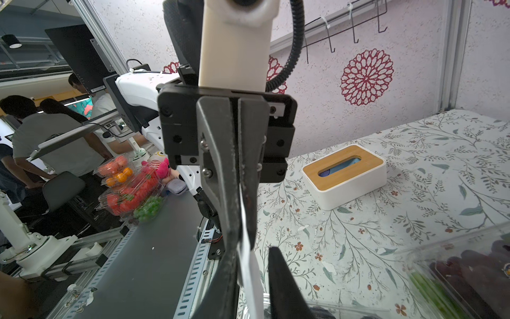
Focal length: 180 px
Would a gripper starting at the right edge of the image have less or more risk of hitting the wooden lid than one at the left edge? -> more
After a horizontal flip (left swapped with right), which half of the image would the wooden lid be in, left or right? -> left
